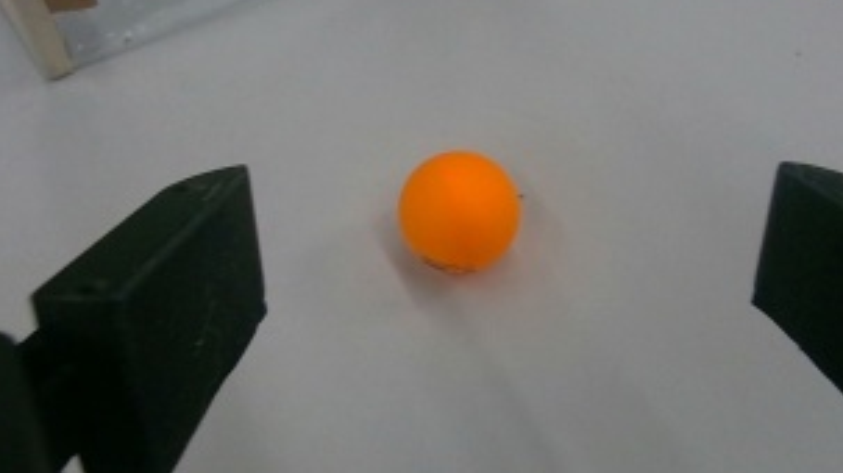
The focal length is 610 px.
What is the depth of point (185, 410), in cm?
7.6
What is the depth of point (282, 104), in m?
0.250
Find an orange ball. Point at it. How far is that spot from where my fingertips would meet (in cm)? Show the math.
Where the fingertips would meet: pixel (514, 243), depth ≈ 11.2 cm
Orange ball: pixel (460, 198), depth ≈ 18.6 cm
Ahead = object depth − fingertip depth = 18.6 − 11.2 = 7.4 cm
Right of the fingertips ≈ -1.1 cm
Down from the fingertips ≈ -0.9 cm
Distance = √(ahead² + right² + down²) = √(7.4² + (-1.1)² + (-0.9)²) = 7.5 cm
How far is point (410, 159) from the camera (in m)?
0.237
